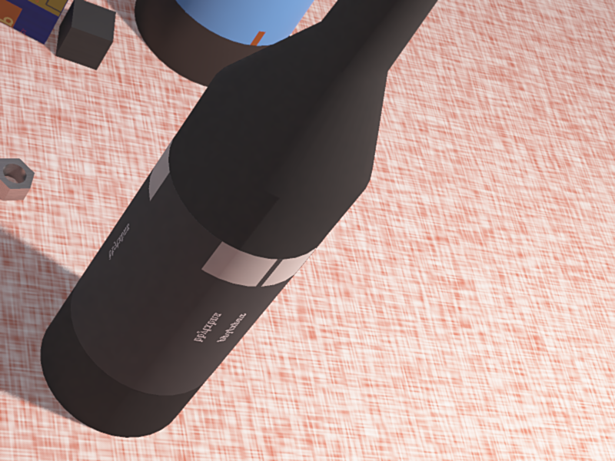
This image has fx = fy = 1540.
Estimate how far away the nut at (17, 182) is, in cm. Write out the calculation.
Physical span ≈ 2.2 cm
Edge pixels: (17, 158), (17, 200)
Apparent span = 200 - 158 = 42 px
Depth = focal length * physical span / apparent span = 1540 * 2.2 / 42 = 80.7 cm
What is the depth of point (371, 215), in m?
0.903
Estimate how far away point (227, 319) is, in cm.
65.8
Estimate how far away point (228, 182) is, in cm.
60.0
